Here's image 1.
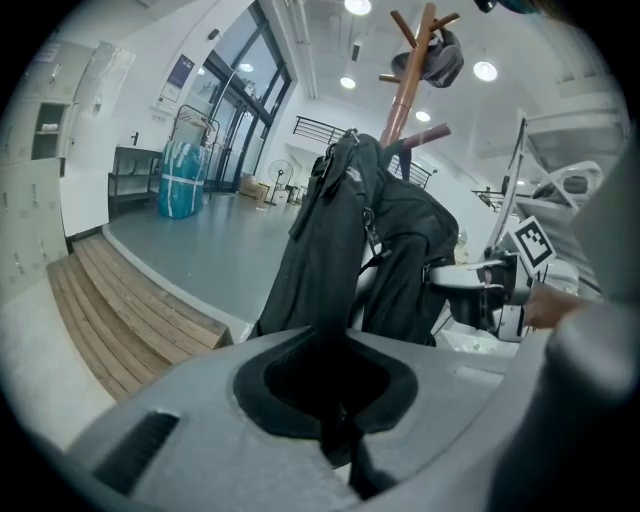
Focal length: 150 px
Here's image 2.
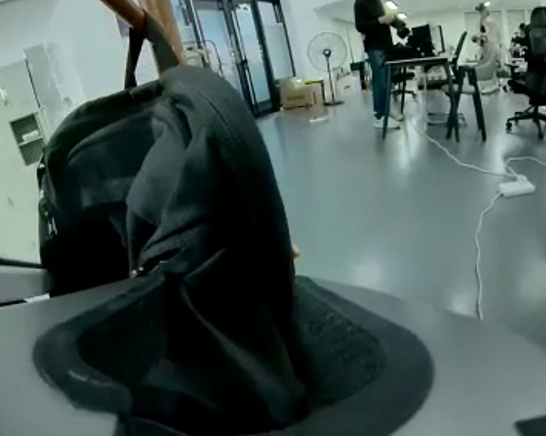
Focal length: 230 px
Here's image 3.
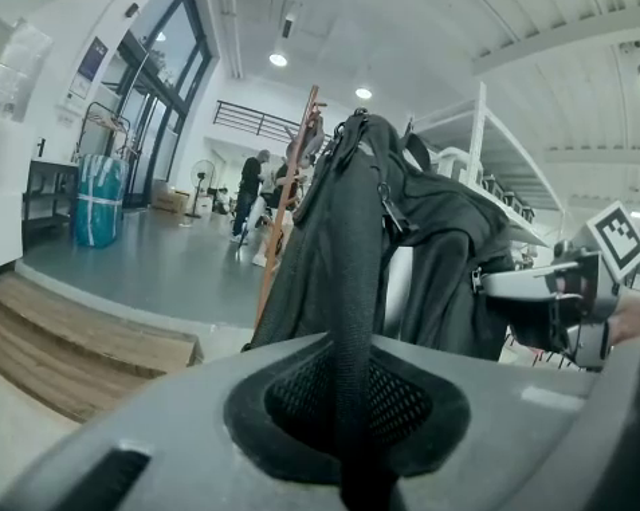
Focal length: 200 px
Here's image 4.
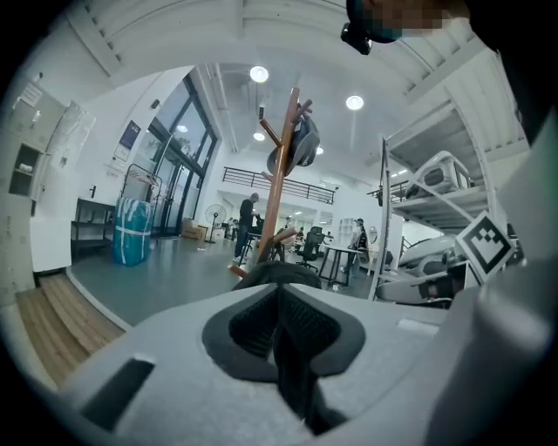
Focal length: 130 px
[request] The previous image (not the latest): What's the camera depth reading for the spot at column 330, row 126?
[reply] Depth: 590 centimetres.
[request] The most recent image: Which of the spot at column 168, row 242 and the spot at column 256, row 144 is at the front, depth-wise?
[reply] The spot at column 168, row 242 is in front.
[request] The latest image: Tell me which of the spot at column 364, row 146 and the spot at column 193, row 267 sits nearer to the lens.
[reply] The spot at column 193, row 267, by the look of it.
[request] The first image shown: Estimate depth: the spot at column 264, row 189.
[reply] It's about 426 centimetres away.
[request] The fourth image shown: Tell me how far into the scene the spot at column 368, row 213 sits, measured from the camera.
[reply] I'd say 486 centimetres.
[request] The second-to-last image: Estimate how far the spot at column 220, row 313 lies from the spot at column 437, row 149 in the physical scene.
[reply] Just about 202 centimetres.
